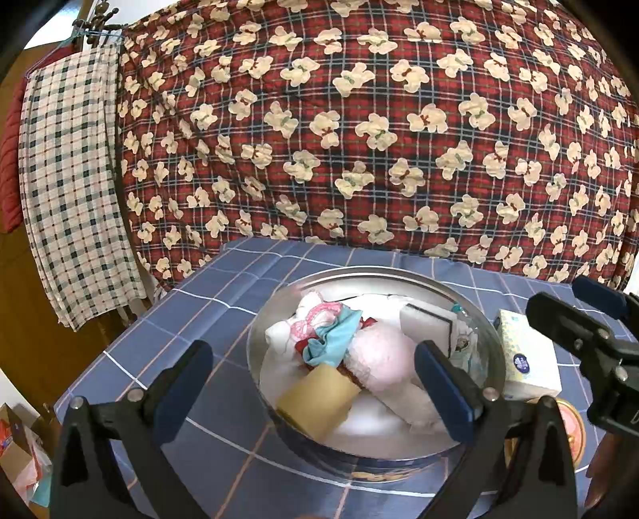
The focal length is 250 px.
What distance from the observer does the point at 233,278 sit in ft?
1.422

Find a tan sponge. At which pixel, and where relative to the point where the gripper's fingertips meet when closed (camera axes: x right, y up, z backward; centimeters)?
(315, 401), offset (0.2, -6.0, -3.1)

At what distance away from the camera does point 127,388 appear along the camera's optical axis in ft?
0.700

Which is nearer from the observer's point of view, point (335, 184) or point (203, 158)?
point (335, 184)

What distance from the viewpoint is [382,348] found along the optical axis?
199 millimetres

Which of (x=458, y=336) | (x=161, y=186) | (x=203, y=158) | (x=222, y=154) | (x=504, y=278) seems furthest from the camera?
(x=161, y=186)

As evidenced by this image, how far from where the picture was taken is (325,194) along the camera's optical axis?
48.3 cm

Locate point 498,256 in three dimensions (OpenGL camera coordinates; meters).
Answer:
(0.432, 0.039, -0.447)

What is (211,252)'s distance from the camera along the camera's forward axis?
682 millimetres

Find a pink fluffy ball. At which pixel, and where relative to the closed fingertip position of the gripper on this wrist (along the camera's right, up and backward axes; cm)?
(381, 359), offset (5.9, -3.9, -6.2)

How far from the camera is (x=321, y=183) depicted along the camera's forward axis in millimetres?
471

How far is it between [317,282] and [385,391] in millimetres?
176

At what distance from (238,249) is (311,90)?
0.387 m

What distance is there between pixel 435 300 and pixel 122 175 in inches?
37.18

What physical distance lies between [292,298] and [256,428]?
0.159 meters

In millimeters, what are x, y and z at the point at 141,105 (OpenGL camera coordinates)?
(-534, 523, -481)

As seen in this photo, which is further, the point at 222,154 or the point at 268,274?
the point at 222,154

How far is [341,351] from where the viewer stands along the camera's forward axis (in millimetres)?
205

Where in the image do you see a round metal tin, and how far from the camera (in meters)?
[489, 343], 0.211 meters

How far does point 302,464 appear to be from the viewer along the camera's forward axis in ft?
0.550
